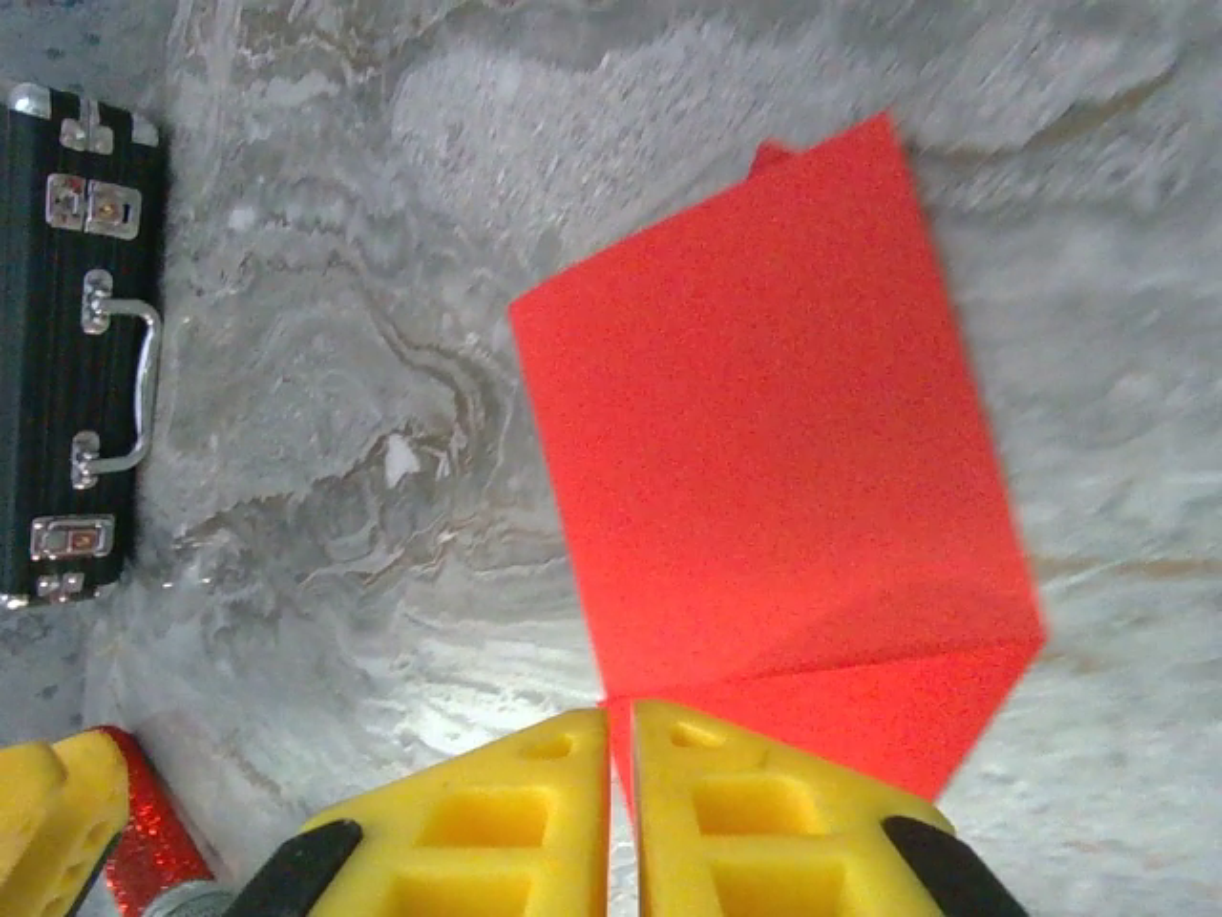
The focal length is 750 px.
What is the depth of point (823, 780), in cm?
7.0
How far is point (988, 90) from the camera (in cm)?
12.9
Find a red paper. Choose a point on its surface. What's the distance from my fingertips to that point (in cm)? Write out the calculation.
Where the fingertips would meet: pixel (622, 741), depth ~ 9.3 cm
Red paper: pixel (766, 434), depth ~ 16.0 cm
Forward = object depth - fingertip depth = 16.0 - 9.3 = 6.7 cm
Right of the fingertips ~ 3.2 cm
Down from the fingertips ~ -4.1 cm
Distance = sqrt(forward**2 + right**2 + down**2) = sqrt(6.7**2 + 3.2**2 + (-4.1)**2) = 8.5 cm
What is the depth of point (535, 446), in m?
0.213
